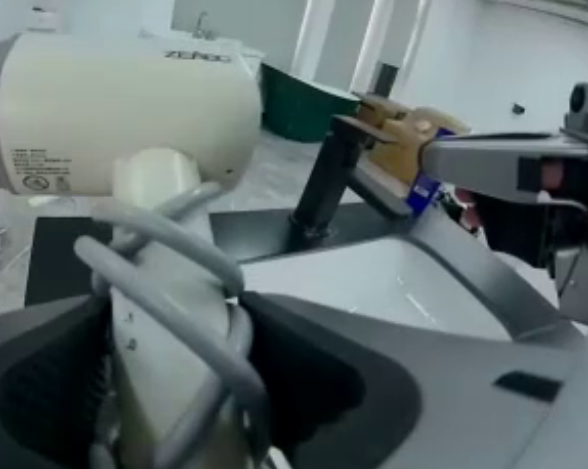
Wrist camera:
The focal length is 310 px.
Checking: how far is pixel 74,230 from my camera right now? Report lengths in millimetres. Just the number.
306

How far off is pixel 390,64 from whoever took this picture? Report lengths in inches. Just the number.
153.3

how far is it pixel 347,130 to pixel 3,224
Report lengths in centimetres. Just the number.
140.8

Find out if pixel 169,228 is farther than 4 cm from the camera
Yes

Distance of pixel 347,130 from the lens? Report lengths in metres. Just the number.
0.409

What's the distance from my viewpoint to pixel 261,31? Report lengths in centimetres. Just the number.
271.7

